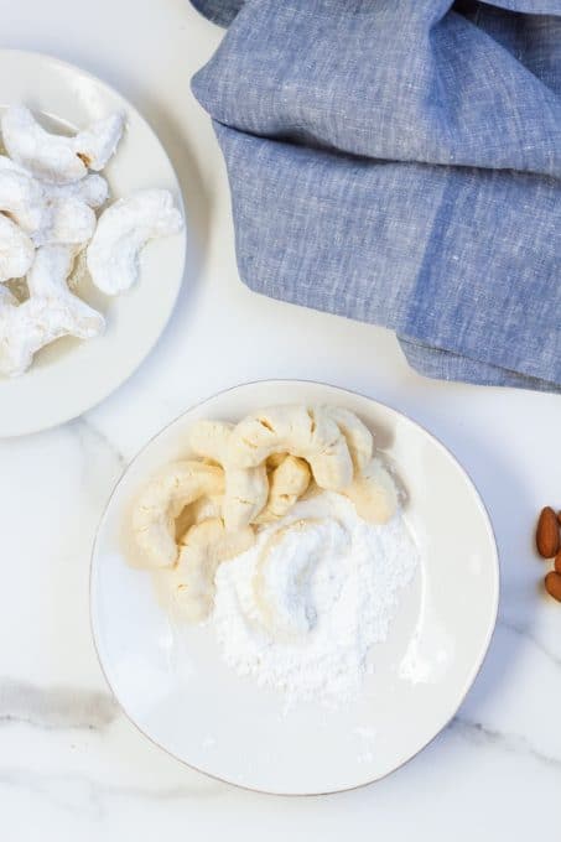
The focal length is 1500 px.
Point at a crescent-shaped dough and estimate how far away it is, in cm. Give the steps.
Pixel: (294, 441)
Edge pixels: (234, 429), (349, 456)
Span in pixels = sqrt((349 - 234)^2 + (456 - 429)^2) = 118 px
Physical span ≈ 5.1 cm
Depth = focal length * physical span / span in pixels = 1500 * 5.1 / 118 = 64.8 cm
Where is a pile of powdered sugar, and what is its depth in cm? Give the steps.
Pixel: (313, 601)
Edge pixels: (252, 675), (398, 514)
Span in pixels = sqrt((398 - 252)^2 + (675 - 514)^2) = 217 px
Physical span ≈ 9.8 cm
Depth = focal length * physical span / span in pixels = 1500 * 9.8 / 217 = 67.7 cm
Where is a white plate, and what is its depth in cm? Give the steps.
Pixel: (250, 712)
Edge pixels: (124, 708), (495, 549)
Span in pixels = sqrt((495 - 124)^2 + (708 - 549)^2) = 404 px
Physical span ≈ 18.2 cm
Depth = focal length * physical span / span in pixels = 1500 * 18.2 / 404 = 67.6 cm
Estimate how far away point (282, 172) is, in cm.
64.6
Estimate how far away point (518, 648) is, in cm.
68.9
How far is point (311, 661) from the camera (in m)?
0.674
